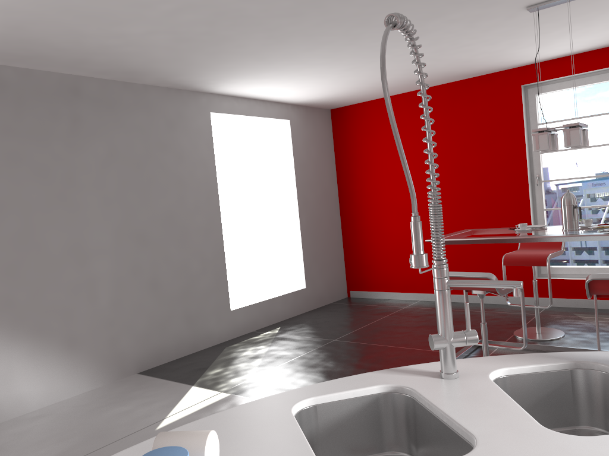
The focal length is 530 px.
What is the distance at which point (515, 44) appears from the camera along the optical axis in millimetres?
4735

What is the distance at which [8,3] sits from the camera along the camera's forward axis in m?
2.86

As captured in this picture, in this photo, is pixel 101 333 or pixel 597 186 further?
pixel 597 186

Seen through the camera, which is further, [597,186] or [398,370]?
[597,186]

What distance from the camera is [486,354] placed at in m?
3.40

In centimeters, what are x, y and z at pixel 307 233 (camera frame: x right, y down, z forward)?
(3, 6, 668)

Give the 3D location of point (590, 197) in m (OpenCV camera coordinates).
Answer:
(2.97, -0.32, 5.47)

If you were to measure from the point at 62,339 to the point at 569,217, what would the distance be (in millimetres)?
3912

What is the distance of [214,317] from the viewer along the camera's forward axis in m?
5.42

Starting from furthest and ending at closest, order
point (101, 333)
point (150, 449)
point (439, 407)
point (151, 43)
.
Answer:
point (101, 333) > point (151, 43) > point (439, 407) > point (150, 449)

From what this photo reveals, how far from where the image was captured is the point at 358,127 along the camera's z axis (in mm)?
6955

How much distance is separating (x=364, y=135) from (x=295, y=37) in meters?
3.13

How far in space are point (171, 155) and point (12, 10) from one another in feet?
7.28

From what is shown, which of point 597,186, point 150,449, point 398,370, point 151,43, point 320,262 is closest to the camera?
point 150,449

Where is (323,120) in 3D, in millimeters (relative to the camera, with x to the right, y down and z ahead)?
(251, -1438, 7066)

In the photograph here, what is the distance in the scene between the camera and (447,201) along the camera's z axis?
630cm

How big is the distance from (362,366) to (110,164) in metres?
2.74

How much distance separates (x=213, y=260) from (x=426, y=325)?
2.28 metres

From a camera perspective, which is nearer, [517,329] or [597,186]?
[517,329]

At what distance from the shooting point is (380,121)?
6.75m

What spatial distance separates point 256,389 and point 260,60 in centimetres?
268

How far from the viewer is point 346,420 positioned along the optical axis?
136cm

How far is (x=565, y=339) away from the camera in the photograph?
4470 mm
